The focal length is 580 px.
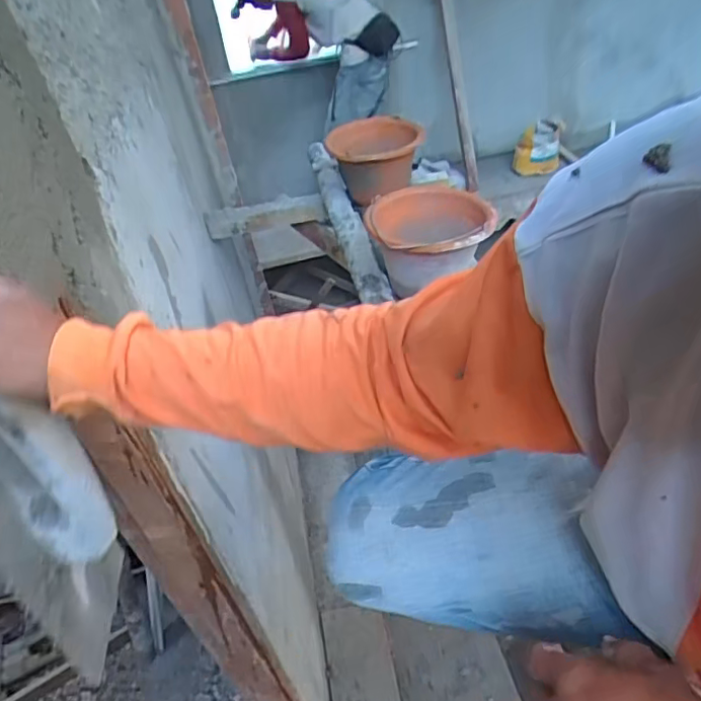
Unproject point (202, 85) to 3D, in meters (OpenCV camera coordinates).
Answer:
(-0.619, -1.105, 2.401)

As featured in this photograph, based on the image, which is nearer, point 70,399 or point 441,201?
point 70,399

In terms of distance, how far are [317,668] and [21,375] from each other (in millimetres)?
2471

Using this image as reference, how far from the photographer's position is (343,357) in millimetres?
383

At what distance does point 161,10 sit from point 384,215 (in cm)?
151.1

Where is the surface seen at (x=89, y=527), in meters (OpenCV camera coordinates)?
(-0.215, 0.146, 0.475)

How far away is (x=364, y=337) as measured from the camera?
0.384 meters

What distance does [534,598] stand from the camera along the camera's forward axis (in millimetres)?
450

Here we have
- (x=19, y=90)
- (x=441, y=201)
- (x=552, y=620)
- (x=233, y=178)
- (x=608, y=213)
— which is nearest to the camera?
(x=608, y=213)

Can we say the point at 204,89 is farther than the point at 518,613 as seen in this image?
Yes

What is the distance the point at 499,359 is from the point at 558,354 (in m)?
0.034

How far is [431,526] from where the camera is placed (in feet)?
1.503

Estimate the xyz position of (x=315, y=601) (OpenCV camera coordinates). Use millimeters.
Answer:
(-159, 1144, 2628)

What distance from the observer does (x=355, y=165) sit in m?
1.520

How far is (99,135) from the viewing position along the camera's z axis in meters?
0.970

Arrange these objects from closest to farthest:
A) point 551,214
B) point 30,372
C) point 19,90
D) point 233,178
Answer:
point 551,214, point 30,372, point 19,90, point 233,178

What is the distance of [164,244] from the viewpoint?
1.615 meters

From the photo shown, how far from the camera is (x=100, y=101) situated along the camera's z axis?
3.412 ft

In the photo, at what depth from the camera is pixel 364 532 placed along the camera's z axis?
46.8cm

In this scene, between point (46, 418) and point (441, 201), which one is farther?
point (441, 201)

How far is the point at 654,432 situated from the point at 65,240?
66.4cm

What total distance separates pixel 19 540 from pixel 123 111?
0.985 m

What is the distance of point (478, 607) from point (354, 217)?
1.278 metres
